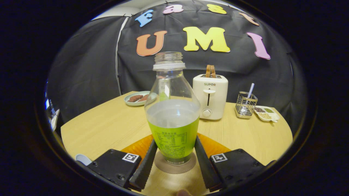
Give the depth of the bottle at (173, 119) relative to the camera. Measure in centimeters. Approximately 8.2 centimeters.
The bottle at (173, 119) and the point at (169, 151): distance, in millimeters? Estimated: 63 millimeters.
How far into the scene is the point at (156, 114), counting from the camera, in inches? 3.3 inches.
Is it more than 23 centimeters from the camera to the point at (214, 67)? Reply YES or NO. YES
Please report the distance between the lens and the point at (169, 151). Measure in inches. 3.9 inches or so.
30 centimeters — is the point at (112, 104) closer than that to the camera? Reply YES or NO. NO
